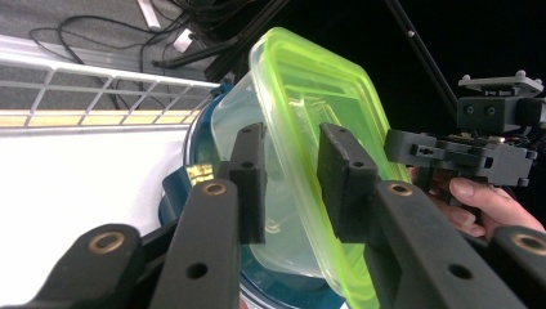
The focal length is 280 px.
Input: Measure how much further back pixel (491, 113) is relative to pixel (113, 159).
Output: 6.3 cm
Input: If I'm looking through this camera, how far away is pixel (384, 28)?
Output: 122.3 cm
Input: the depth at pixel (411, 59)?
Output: 120.9 cm
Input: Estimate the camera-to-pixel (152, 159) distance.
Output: 20.0 cm
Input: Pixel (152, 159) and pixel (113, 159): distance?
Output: 2.6 cm
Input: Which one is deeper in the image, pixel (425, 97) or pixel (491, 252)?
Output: pixel (425, 97)
